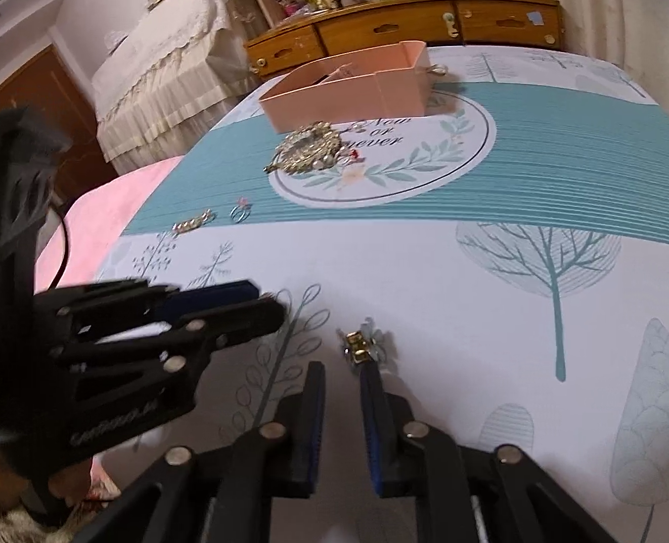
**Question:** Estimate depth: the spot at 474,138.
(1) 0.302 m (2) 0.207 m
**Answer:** 2

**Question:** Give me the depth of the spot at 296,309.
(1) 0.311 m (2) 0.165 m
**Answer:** 2

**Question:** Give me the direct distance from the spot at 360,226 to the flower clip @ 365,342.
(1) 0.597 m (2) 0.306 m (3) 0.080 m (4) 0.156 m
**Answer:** 3

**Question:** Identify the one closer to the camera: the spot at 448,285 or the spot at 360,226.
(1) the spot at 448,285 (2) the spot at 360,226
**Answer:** 1

